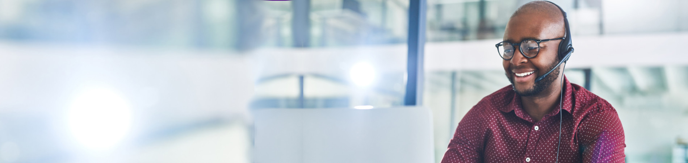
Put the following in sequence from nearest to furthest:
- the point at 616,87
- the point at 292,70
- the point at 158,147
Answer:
the point at 158,147, the point at 292,70, the point at 616,87

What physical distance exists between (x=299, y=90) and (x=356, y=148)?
84 cm

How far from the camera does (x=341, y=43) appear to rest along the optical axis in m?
3.32

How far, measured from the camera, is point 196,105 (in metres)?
1.55

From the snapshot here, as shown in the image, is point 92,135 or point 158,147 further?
point 158,147

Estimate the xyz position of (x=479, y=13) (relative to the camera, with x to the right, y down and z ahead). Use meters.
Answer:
(1.04, -0.52, 2.74)

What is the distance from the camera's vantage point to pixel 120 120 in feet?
3.81

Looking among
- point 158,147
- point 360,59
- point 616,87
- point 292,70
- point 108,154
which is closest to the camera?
point 108,154

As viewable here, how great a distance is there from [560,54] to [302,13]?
1574mm

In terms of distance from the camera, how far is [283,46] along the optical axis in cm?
209

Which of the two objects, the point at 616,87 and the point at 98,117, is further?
the point at 616,87

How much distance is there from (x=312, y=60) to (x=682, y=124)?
271 cm

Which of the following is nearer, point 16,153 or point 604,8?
point 16,153

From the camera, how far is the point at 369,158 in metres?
1.33

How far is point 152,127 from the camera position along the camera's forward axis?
4.40 feet

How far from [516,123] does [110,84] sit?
4.13 feet

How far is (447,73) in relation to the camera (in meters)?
3.10

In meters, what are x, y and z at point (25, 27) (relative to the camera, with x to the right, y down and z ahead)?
(-0.80, -0.14, 0.90)

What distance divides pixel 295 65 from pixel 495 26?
153cm

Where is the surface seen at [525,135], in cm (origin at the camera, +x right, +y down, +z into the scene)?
(54, 16, 107)

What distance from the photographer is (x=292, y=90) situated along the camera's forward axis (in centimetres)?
207

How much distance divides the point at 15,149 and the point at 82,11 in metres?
0.39

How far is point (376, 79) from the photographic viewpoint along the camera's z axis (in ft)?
11.6
